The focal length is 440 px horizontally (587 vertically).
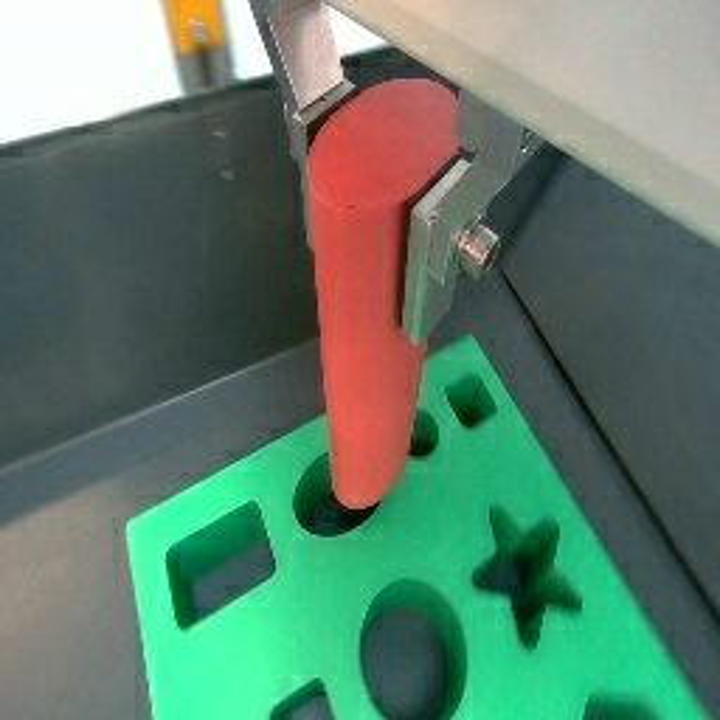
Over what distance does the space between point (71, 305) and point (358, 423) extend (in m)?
0.21

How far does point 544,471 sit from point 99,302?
283 millimetres

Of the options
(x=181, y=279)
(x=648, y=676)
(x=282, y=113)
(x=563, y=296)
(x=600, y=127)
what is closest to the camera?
(x=600, y=127)

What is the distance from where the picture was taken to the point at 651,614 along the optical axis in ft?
0.87

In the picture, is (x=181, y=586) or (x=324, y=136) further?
(x=181, y=586)

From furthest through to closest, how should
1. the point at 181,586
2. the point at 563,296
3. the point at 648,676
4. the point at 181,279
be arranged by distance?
the point at 563,296
the point at 181,279
the point at 181,586
the point at 648,676

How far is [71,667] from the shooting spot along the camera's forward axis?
0.25 metres

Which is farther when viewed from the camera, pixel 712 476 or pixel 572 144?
pixel 712 476

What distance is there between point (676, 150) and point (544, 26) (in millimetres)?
24

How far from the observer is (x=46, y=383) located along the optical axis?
0.28 m

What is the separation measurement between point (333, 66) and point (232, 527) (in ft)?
0.64

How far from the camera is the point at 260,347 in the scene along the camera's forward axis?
338mm

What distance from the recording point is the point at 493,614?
21.9cm

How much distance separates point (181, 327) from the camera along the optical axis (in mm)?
306

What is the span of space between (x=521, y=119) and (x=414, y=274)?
44 mm

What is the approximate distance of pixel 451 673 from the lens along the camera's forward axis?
23.9 cm

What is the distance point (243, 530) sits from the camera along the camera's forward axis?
259 mm

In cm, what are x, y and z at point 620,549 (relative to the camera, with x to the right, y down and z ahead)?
(17.5, 9.3, 28.3)

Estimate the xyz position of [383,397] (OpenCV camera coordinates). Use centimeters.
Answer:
(1.2, 1.0, 15.9)

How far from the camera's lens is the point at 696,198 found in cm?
6.2

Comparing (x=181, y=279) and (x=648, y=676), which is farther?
(x=181, y=279)

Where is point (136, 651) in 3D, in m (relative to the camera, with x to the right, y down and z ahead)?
(-0.125, 0.127, 0.253)

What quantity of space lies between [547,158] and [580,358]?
4.91 inches
